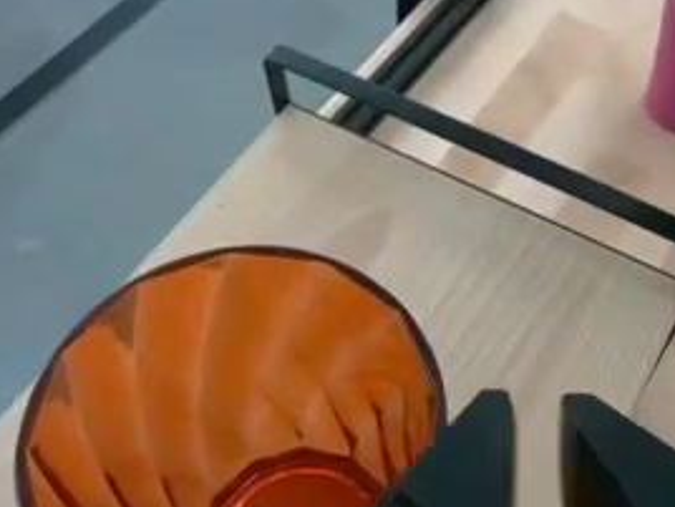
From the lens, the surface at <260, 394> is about 24.3 centimetres away.
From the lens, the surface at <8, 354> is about 149.2 centimetres away.
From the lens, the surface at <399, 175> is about 35.7 centimetres away.
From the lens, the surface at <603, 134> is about 55.2 centimetres away.
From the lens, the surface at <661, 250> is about 33.6 centimetres away.
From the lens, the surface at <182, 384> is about 22.4 centimetres away.
